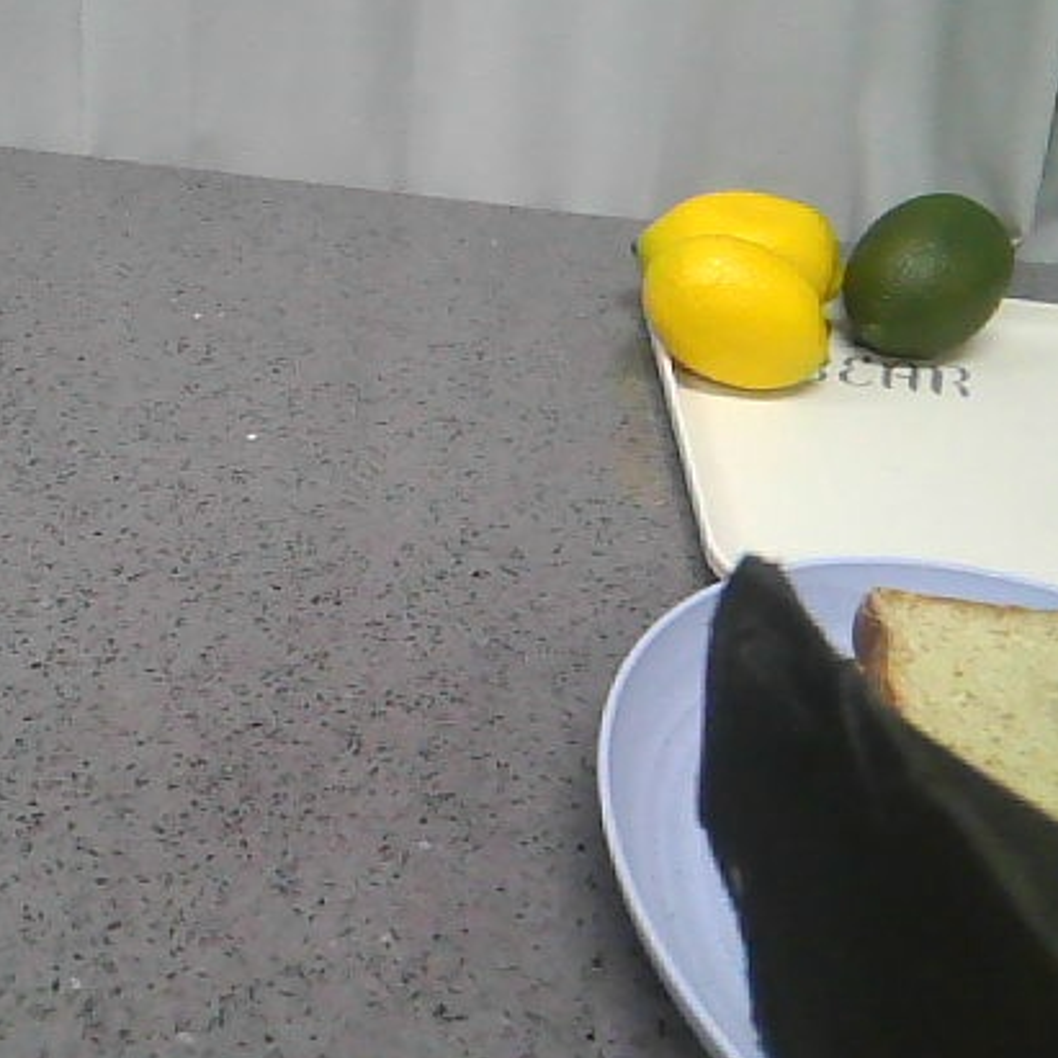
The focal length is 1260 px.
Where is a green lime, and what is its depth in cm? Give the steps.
Position in the image: (930, 266)
Edges: (886, 355), (965, 198)
Span in pixels = √((965 - 886)² + (355 - 198)²) = 176 px
Real span ≈ 7.6 cm
Distance from the camera = focal length × real span / span in pixels = 1260 × 7.6 / 176 = 54.4 cm
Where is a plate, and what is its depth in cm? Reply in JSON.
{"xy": [680, 907], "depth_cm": 29.9}
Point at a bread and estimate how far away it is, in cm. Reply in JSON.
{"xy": [1051, 701], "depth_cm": 30.2}
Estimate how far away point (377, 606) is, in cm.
40.4
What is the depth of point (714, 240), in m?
0.526
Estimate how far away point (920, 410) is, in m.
0.536
